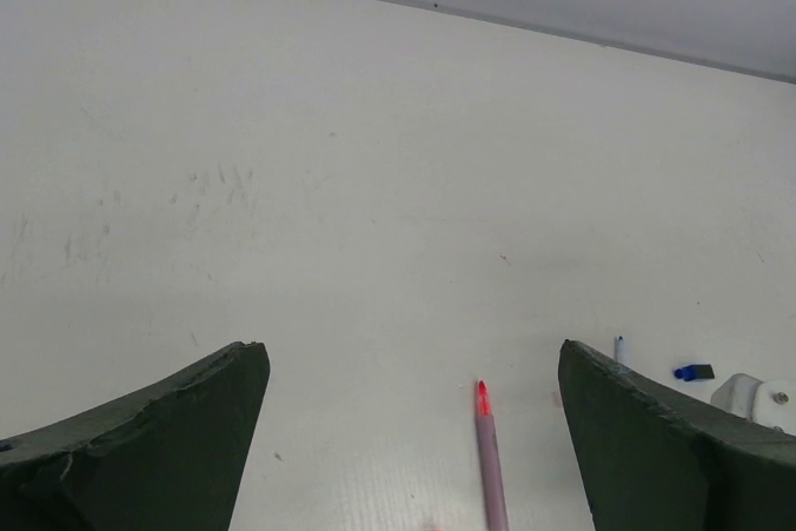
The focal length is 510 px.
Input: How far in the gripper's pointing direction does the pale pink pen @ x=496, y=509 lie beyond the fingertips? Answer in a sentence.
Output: Depth-wise, along the approach, the pale pink pen @ x=496, y=509 lies in front of the fingers by 0.9 inches.
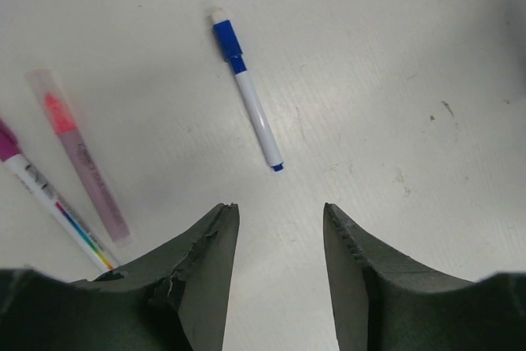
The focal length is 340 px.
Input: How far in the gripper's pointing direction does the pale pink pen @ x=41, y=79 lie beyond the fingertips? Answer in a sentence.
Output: Depth-wise, along the approach, the pale pink pen @ x=41, y=79 lies in front of the fingers by 3.4 inches.
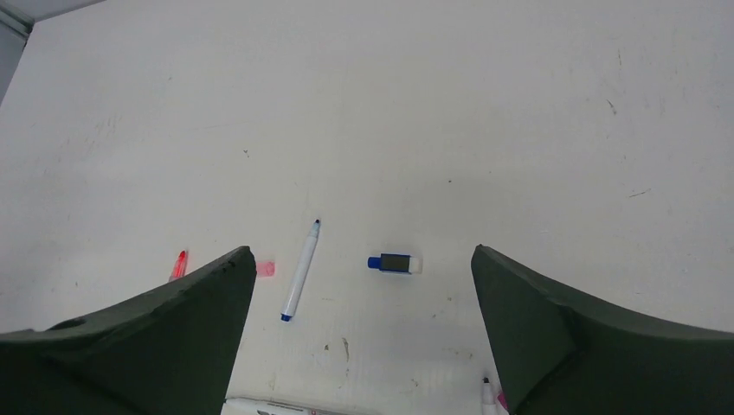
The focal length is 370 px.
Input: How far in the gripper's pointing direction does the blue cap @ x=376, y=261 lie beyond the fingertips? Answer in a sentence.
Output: Depth-wise, along the approach, the blue cap @ x=376, y=261 lies in front of the fingers by 2.8 inches.
